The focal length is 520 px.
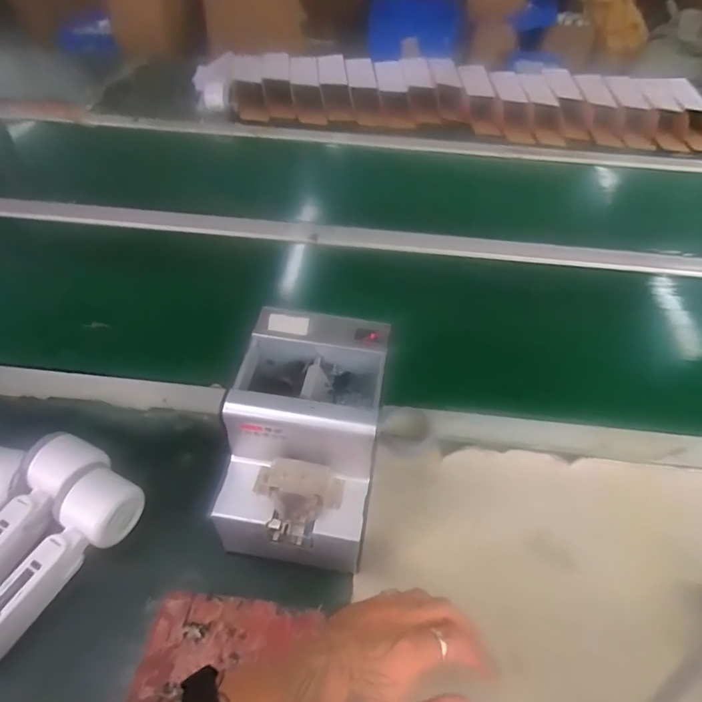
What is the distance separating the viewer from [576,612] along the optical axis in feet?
1.430

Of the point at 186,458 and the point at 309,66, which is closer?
the point at 186,458

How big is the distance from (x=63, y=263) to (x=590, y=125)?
3.345ft

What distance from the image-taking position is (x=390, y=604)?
0.362 m

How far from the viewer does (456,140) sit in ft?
3.523

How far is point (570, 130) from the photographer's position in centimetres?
106.1

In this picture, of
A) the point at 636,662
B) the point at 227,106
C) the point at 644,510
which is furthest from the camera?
the point at 227,106

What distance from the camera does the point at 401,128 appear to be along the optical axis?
108.9 centimetres

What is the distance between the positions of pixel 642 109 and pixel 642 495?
859 mm

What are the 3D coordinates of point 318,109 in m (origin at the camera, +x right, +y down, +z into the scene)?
(-0.068, -0.506, 1.077)

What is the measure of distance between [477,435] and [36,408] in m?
0.463

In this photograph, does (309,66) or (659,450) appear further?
(309,66)

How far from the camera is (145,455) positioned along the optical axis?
1.743ft

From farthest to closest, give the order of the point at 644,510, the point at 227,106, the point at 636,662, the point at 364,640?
the point at 227,106
the point at 644,510
the point at 636,662
the point at 364,640

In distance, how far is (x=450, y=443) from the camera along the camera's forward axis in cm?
53.8

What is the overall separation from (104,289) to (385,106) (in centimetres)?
68.7

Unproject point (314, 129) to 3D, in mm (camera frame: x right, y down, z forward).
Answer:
(-75, -460, 1068)

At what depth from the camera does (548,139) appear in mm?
1057

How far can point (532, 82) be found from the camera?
3.646ft

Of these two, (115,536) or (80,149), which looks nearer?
(115,536)

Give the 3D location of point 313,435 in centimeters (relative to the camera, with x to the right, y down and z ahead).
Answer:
(-3.2, 7.1, 43.1)

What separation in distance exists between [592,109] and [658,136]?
144 mm

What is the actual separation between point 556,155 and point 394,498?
0.834 m
